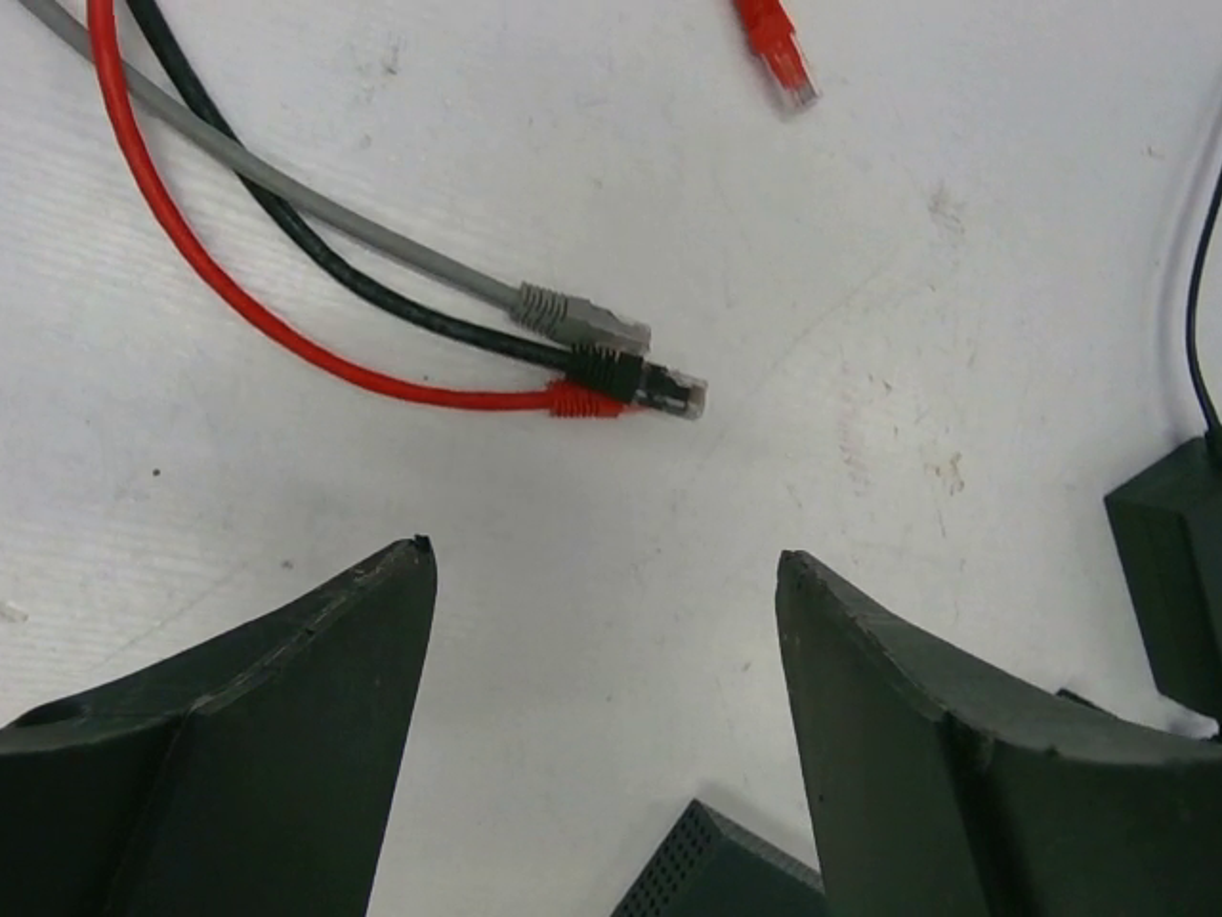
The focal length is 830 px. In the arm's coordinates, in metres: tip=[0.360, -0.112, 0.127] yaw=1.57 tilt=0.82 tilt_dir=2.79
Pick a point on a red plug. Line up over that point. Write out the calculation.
Red plug: pixel (787, 75)
Spot straight below the gripper: (487, 477)
Error right in the image ~ 0.094 m
Error up in the image ~ 0.126 m
Image right, in the arm's axes = (cos(yaw), sin(yaw)) = (cos(1.57), sin(1.57)) = (0.001, 1.000)
Image up, in the arm's axes = (-sin(yaw), cos(yaw)) = (-1.000, 0.001)
Move = error right * image right + error up * image up = 0.094 * (0.001, 1.000) + 0.126 * (-1.000, 0.001) = (-0.126, 0.094) m
Goal = tip + move = (0.360, -0.112) + (-0.126, 0.094) = (0.234, -0.018) m
Length of the move = sqrt((-0.126)**2 + 0.094**2) = 0.157 m
Lined up before the move (within 0.02 m)? 0.157 >= 0.02, so no
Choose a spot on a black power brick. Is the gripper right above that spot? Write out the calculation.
Black power brick: pixel (1203, 516)
Spot straight below the gripper: (487, 477)
Error right in the image ~ 0.265 m
Error up in the image ~ -0.022 m
Image right, in the arm's axes = (cos(yaw), sin(yaw)) = (cos(1.57), sin(1.57)) = (0.001, 1.000)
Image up, in the arm's axes = (-sin(yaw), cos(yaw)) = (-1.000, 0.001)
Move = error right * image right + error up * image up = 0.265 * (0.001, 1.000) + (-0.022) * (-1.000, 0.001) = (0.022, 0.265) m
Goal = tip + move = (0.360, -0.112) + (0.022, 0.265) = (0.382, 0.153) m
Length of the move = sqrt(0.022**2 + 0.265**2) = 0.266 m
Lined up (within 0.02 m)? 0.266 >= 0.02, so no
